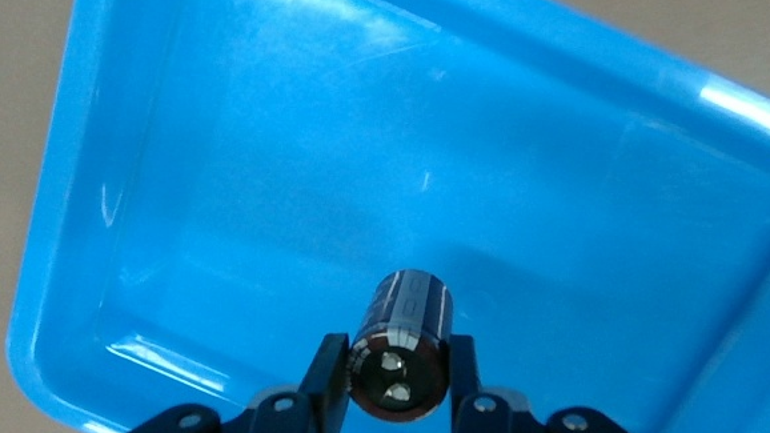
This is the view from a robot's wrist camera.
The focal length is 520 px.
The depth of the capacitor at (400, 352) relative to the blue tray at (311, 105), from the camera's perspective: closer.
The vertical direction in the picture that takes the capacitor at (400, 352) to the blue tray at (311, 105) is up.
